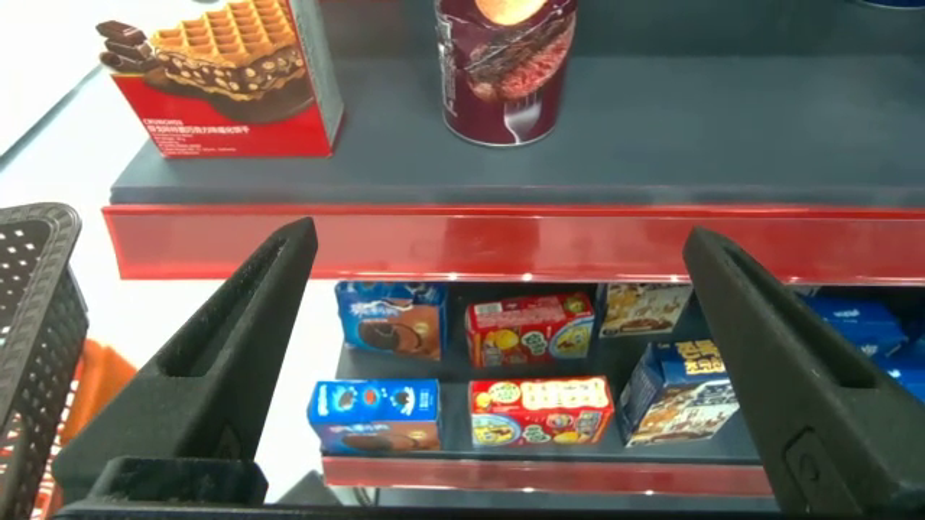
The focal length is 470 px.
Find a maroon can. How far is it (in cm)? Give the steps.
Position in the image: (505, 65)
Opposite edges: (441, 72), (564, 72)
Apparent size = 564 - 441 = 123 px
Actual size: about 6.1 cm
Distance from the camera = focal length * actual size / apparent size = 470 * 6.1 / 123 = 23.3 cm
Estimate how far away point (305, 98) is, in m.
0.231
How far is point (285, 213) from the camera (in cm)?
23.6
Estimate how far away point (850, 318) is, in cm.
47.5
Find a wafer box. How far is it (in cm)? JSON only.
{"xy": [224, 72], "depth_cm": 22.0}
